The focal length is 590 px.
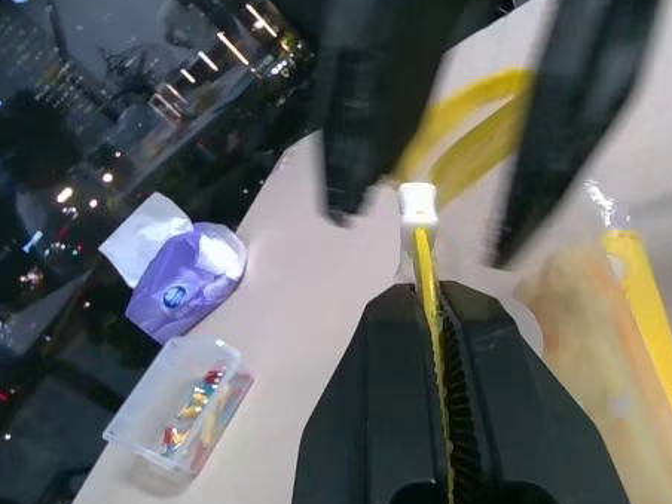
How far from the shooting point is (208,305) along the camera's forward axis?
62.0 cm

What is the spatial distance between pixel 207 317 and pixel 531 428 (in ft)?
1.905

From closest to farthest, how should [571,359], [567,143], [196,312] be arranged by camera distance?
[567,143] < [571,359] < [196,312]

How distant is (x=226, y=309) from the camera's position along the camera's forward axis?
596mm

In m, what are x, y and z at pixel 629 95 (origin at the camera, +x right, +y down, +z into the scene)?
(0.048, -0.026, 0.094)

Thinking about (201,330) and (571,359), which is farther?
(201,330)

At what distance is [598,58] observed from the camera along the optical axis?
0.092 m

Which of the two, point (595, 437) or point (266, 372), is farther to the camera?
point (266, 372)

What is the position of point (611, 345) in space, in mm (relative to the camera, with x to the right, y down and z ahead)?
(77, 26, 160)

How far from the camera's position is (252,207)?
2.528ft

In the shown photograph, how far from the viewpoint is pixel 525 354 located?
2.89 inches

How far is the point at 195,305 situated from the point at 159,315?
0.038 m

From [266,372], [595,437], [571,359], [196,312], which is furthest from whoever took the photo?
[196,312]

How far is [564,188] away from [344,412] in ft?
0.169

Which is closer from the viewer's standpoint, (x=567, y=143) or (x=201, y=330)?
(x=567, y=143)

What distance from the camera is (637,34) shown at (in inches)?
3.69

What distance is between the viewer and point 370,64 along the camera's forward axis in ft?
0.346

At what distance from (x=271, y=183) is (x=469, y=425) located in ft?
2.401

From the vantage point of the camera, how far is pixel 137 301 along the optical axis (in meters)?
0.623

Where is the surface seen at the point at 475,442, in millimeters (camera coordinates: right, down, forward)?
(15, 21, 64)

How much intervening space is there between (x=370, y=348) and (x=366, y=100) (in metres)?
0.048

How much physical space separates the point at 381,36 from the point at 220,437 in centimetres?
37.8

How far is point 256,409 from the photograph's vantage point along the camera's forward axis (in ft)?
1.382
